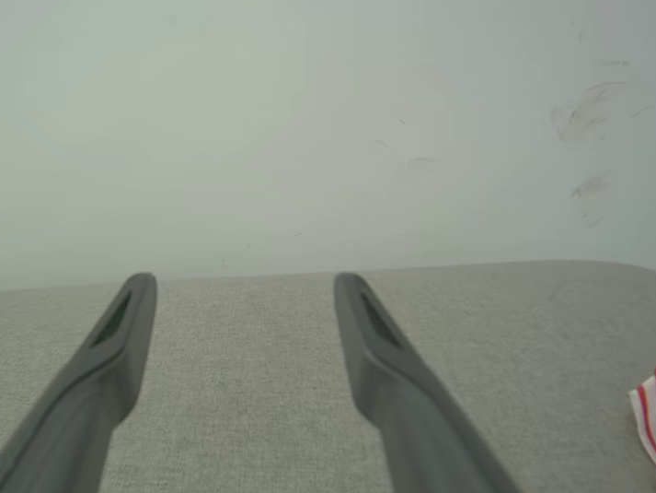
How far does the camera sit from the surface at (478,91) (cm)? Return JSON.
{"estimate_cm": 57.3}
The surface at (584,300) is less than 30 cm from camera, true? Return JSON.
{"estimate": false}
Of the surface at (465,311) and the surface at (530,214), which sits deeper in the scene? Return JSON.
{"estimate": "surface at (530,214)"}
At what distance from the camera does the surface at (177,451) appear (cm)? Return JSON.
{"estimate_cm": 24.8}
